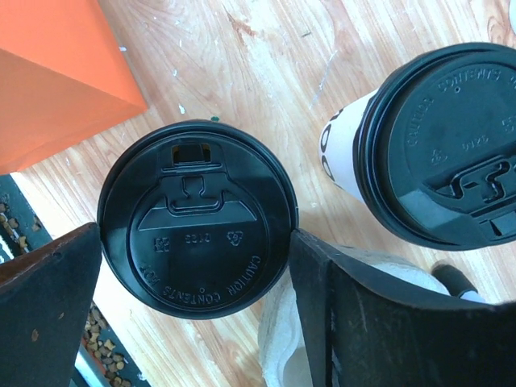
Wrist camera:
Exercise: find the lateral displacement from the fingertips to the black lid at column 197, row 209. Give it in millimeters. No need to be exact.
2 millimetres to the right
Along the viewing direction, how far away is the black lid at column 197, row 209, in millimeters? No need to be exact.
around 140 millimetres
